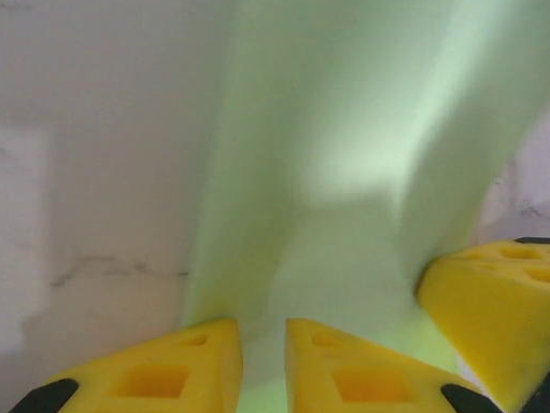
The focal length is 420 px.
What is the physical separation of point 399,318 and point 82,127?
10.5cm

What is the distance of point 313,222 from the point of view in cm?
9.8

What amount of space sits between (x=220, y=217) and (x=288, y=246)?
2.0 centimetres

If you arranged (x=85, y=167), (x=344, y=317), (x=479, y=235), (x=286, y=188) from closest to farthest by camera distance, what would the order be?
(x=85, y=167) < (x=286, y=188) < (x=344, y=317) < (x=479, y=235)

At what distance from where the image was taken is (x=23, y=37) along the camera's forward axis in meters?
0.056

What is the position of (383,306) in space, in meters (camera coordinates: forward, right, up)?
(0.123, 0.031, -0.029)

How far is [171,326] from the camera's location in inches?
3.23

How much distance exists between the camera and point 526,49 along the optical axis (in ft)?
0.438

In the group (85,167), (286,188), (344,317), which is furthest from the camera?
(344,317)

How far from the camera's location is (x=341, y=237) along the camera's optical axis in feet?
0.343

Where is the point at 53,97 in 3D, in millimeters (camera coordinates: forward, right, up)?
(60, -32, 16)

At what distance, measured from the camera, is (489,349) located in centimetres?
11.4

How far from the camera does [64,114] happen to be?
0.201 feet

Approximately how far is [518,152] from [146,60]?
131 mm

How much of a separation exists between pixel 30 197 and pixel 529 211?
168 mm

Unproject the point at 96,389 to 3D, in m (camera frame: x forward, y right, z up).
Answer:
(0.060, -0.026, -0.027)

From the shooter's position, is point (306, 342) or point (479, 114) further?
point (479, 114)

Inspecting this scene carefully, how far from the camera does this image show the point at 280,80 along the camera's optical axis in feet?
0.271

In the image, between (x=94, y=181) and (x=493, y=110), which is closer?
(x=94, y=181)

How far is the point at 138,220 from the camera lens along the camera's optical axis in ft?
0.237

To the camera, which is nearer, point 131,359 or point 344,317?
point 131,359

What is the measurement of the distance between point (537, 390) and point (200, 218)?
0.095 metres

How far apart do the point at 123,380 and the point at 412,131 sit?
8.8 centimetres
